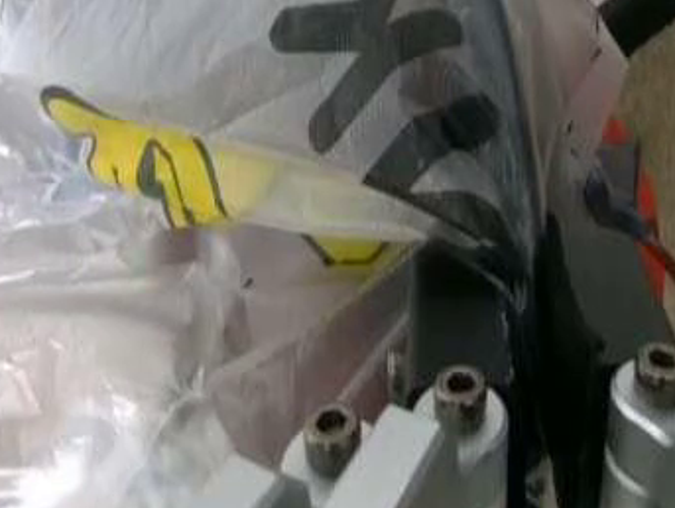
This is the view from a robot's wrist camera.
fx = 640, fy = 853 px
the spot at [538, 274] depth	0.11m
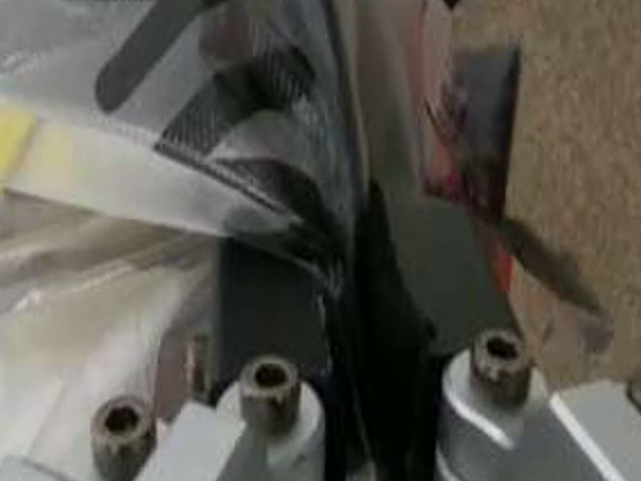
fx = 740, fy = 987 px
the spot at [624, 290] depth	0.44m
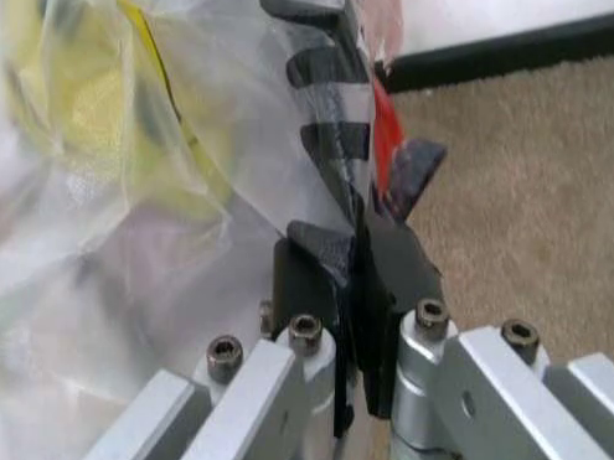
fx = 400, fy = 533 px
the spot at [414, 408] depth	0.09m
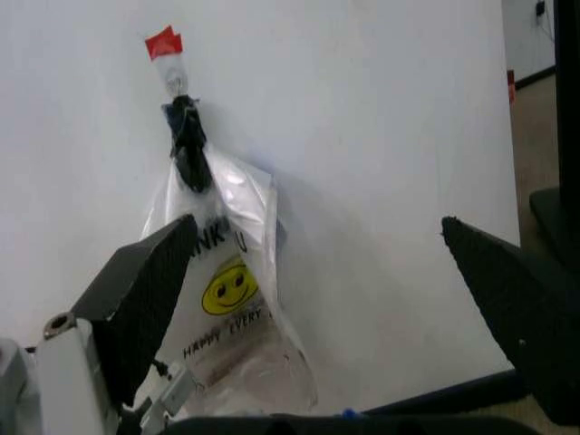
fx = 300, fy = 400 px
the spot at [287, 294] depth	0.57m
